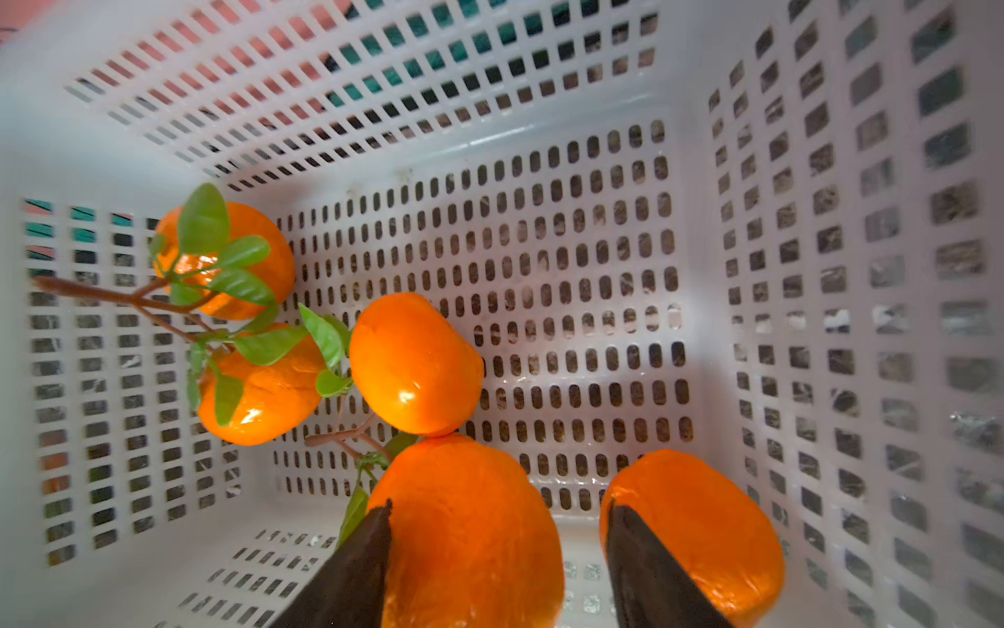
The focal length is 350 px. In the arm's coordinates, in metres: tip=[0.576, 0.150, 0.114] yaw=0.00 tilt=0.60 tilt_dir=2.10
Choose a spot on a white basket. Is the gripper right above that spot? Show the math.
White basket: pixel (543, 163)
Where the gripper would land: (502, 519)
Error right in the image ~ -0.005 m (measured in the arm's xy plane; from this camera angle, the point appears right of the landing spot)
Error up in the image ~ 0.129 m
Image right, in the arm's axes = (cos(yaw), sin(yaw)) = (cos(0.00), sin(0.00)) = (1.000, 0.000)
Image up, in the arm's axes = (-sin(yaw), cos(yaw)) = (0.000, 1.000)
Move = error right * image right + error up * image up = -0.005 * (1.000, 0.000) + 0.129 * (0.000, 1.000) = (-0.005, 0.129) m
Target = tip + move = (0.576, 0.150) + (-0.005, 0.129) = (0.571, 0.279) m
Length of the move = sqrt((-0.005)**2 + 0.129**2) = 0.129 m
Lined up (within 0.02 m)? 0.129 >= 0.02, so no
